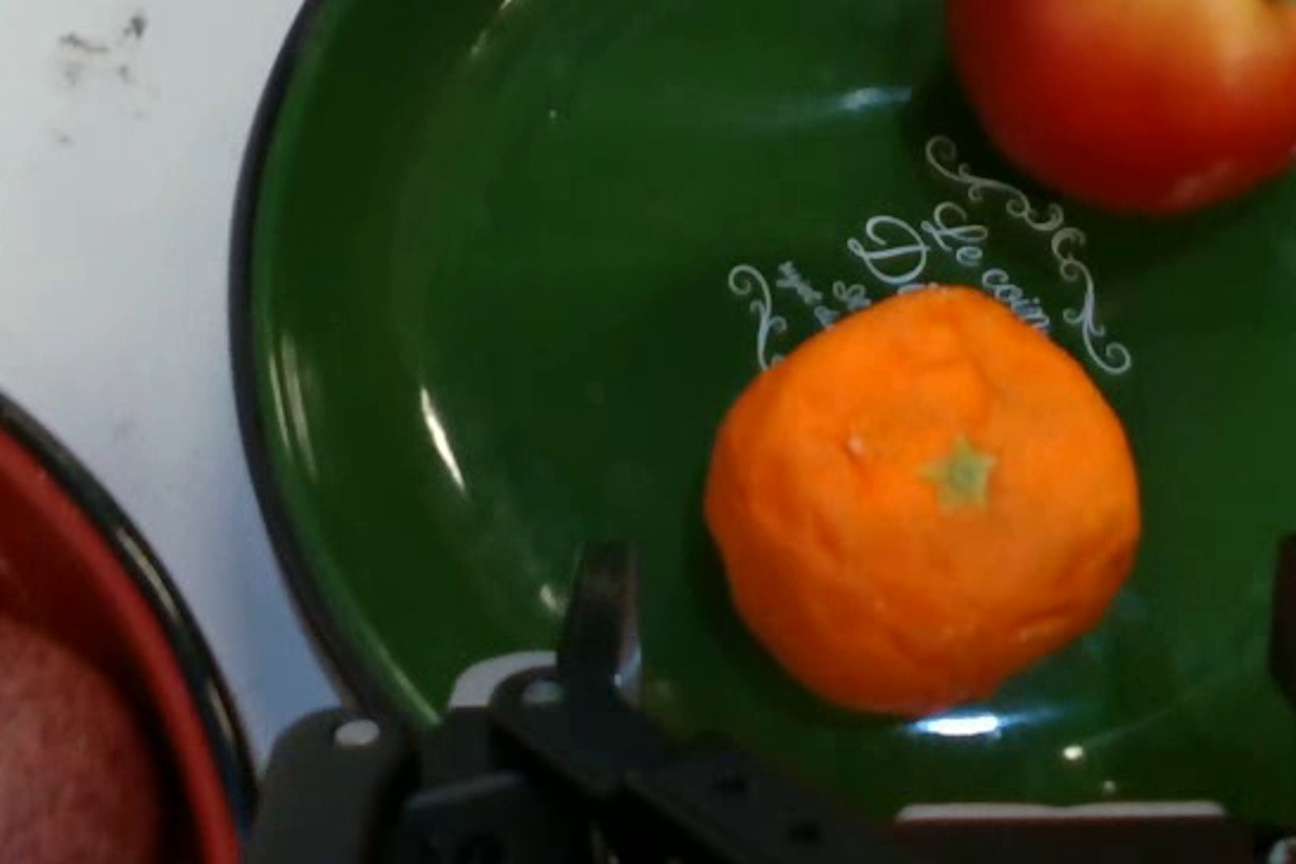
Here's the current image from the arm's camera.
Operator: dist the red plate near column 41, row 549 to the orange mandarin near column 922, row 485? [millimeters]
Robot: 131
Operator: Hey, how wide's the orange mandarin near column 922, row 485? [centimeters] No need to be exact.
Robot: 6
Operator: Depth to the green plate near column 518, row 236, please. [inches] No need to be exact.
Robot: 10
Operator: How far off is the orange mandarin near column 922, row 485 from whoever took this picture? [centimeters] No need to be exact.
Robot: 19
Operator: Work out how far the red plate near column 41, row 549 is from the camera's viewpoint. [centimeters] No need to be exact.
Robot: 22
